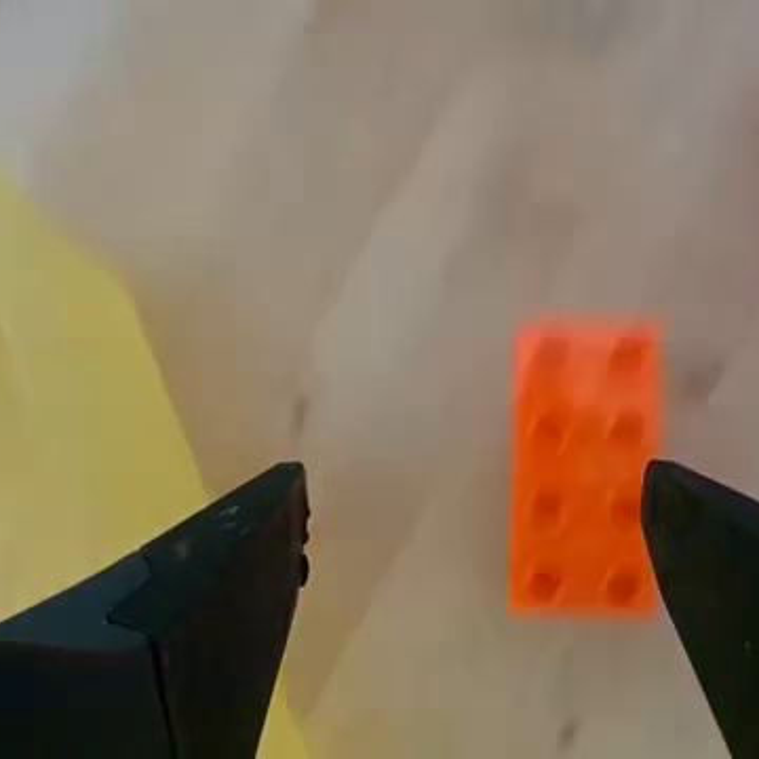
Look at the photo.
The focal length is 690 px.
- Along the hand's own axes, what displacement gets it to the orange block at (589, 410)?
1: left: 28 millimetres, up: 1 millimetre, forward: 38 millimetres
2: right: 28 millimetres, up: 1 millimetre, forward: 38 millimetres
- 2
